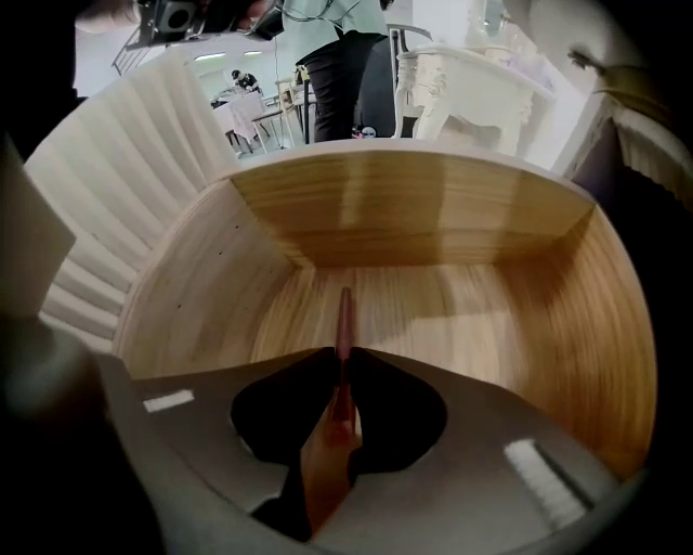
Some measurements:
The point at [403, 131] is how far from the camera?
4.1 feet

